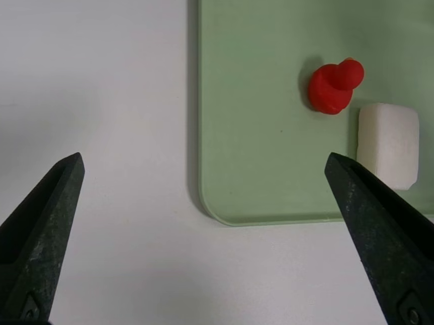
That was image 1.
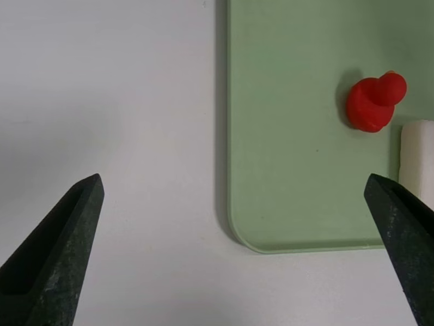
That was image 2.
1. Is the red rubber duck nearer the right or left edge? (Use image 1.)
right
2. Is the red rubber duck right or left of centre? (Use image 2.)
right
